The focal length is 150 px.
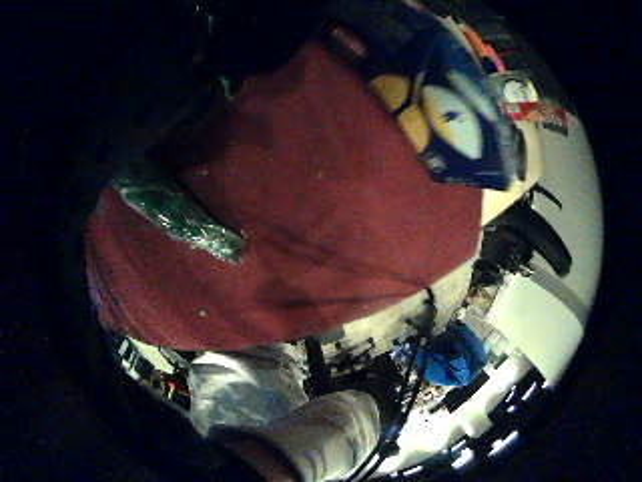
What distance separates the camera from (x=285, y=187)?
0.107 metres

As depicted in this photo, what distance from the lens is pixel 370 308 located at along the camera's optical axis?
176mm

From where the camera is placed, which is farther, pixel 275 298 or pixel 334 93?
pixel 275 298

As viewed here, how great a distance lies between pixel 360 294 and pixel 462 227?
0.533ft

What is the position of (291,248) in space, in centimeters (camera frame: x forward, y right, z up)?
(12.4, -2.6, -2.3)

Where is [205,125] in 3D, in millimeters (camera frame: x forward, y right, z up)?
(78, -81, 65)

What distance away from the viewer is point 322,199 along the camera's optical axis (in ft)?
0.378

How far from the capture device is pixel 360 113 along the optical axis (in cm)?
9.8

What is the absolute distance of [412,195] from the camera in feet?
0.425

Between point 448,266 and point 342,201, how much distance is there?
203 mm

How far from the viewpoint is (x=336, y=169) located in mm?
110

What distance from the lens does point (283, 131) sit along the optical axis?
9.3cm

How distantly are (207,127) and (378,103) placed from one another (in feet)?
0.409

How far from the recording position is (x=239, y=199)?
0.103 m

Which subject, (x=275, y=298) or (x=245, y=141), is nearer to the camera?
(x=245, y=141)

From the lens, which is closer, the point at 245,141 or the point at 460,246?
the point at 245,141

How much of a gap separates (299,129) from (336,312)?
185 millimetres

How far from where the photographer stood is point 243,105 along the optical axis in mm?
81

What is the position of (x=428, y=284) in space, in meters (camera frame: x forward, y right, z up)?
(0.190, 0.153, -0.095)

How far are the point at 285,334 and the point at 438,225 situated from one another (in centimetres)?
22.2

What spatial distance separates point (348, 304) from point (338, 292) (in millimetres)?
27
